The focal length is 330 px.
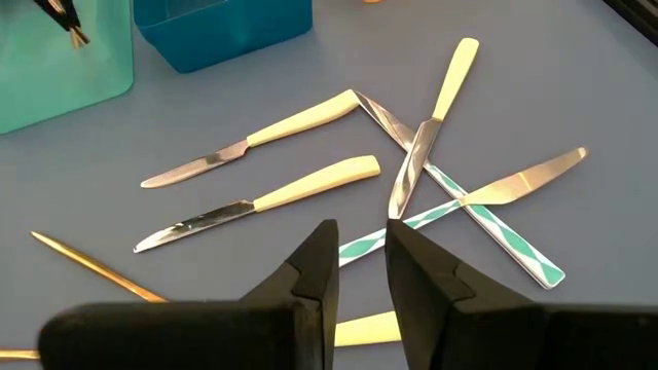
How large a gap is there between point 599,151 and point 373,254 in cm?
20.4

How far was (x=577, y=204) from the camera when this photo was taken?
0.826ft

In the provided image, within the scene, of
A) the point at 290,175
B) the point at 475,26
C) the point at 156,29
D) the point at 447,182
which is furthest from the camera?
the point at 475,26

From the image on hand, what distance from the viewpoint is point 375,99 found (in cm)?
32.6

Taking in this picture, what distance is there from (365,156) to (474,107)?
11.5 centimetres

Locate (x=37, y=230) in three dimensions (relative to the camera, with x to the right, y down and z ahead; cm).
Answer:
(-26.6, 4.1, 30.2)

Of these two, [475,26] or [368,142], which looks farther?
[475,26]

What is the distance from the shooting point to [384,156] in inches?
11.55

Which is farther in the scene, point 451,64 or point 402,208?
point 451,64

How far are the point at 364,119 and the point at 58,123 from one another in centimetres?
33.7

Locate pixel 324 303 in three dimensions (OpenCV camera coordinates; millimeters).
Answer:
(-1, 23, 64)

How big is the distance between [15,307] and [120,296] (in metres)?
0.090

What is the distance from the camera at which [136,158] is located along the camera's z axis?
0.328m

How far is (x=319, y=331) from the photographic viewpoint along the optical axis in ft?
0.198

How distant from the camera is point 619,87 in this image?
0.975 feet

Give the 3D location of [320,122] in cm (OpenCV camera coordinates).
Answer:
(-0.8, -5.9, 31.5)

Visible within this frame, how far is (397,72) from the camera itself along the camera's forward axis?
1.114 ft

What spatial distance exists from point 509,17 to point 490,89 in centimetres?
11.0

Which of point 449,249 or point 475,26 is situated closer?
point 449,249

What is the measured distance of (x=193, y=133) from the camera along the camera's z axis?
33.5cm

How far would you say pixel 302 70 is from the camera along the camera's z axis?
35.8 centimetres

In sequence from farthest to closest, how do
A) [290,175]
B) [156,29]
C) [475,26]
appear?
[475,26], [156,29], [290,175]
